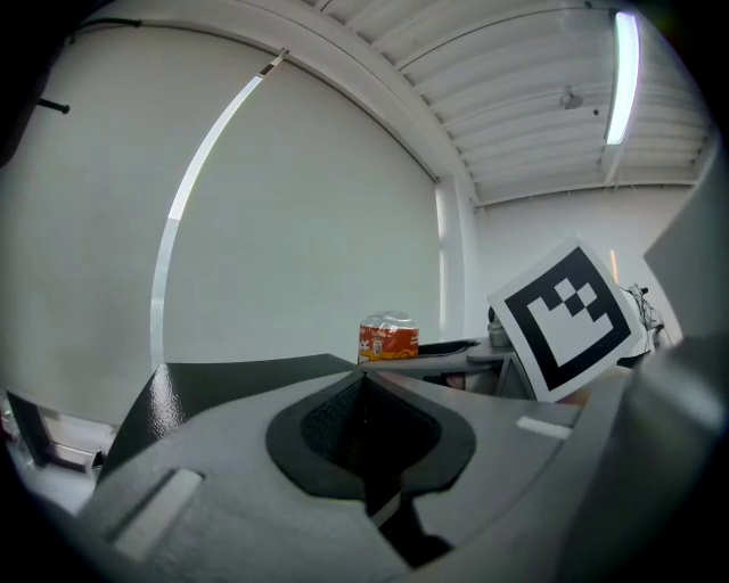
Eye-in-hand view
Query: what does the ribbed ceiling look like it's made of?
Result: white-painted sheet metal
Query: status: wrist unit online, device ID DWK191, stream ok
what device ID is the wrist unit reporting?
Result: The wrist unit reports device ID DWK191.
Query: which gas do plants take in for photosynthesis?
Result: carbon dioxide
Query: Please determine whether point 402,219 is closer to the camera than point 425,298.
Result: yes
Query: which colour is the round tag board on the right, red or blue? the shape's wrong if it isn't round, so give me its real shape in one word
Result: Square
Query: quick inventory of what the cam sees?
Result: gripper, square black-and-white marker, orange-labelled item, tube light, pale walls
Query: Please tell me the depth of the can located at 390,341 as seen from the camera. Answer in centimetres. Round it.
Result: Looks like 16 centimeters.
